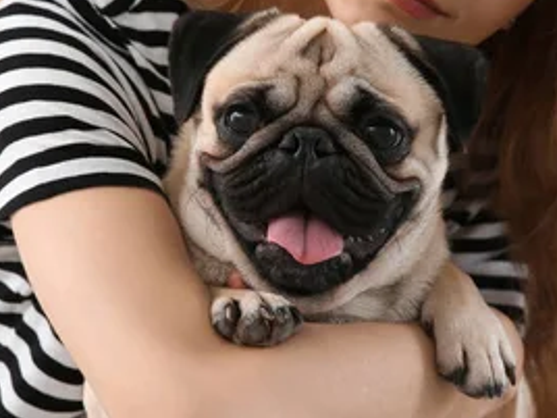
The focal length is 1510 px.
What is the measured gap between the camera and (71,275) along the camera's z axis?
3.77 ft

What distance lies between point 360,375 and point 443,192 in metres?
0.43

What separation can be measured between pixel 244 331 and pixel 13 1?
40 centimetres

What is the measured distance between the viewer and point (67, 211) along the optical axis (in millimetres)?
1174

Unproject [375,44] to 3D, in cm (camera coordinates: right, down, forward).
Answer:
(8, -14, 126)

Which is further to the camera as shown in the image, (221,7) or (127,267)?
(221,7)

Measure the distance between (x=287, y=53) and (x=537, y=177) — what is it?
0.45 metres

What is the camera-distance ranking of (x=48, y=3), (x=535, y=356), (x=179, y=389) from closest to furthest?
1. (x=179, y=389)
2. (x=48, y=3)
3. (x=535, y=356)

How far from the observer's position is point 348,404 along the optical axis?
114cm

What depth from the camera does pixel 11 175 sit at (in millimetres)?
1217

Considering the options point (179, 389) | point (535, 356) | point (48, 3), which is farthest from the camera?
point (535, 356)

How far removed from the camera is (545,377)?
1596mm

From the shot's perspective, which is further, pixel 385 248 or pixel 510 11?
pixel 510 11

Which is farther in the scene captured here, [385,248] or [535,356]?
[535,356]

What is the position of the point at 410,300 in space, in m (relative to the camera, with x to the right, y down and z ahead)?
(0.11, 0.08, 1.29)

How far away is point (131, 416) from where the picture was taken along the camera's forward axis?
1110mm

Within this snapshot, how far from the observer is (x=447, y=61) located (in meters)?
1.23

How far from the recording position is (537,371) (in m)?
1.61

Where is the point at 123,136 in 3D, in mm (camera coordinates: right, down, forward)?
(-129, -61, 1262)

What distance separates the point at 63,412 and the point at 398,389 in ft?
1.04

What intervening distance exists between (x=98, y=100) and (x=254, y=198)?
0.19 meters

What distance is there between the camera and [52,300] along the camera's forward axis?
117 centimetres

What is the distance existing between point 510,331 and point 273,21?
361 mm
